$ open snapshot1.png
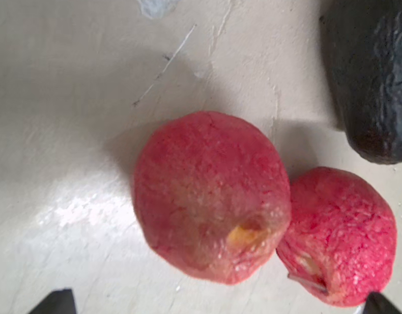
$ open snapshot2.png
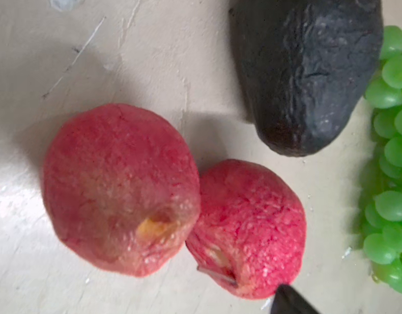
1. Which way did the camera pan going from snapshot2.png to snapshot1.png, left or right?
Left
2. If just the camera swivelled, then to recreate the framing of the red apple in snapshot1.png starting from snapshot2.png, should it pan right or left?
Left
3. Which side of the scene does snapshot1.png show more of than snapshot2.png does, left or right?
Left
